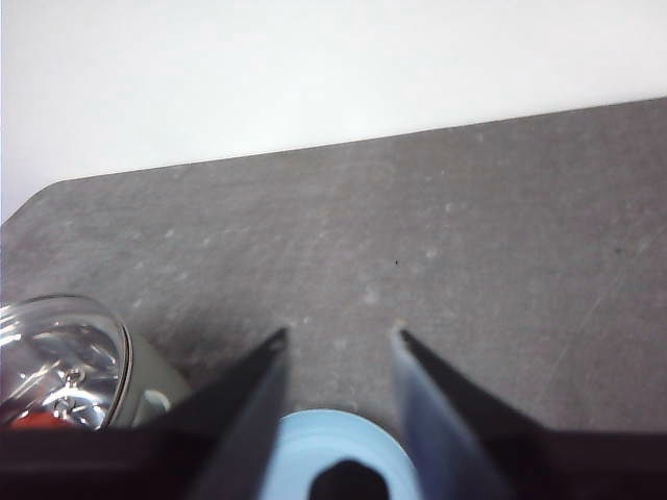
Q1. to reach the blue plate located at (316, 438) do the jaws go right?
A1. no

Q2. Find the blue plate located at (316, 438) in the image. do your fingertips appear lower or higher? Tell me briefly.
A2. The fingertips are higher in the image.

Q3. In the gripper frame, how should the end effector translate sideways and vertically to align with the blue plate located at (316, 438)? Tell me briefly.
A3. Move the gripper 0.021 m left and 0.225 m down.

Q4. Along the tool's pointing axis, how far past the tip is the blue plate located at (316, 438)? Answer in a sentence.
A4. Along the gripper's pointing direction, the blue plate located at (316, 438) lies ahead of the fingertips by 0.202 m.

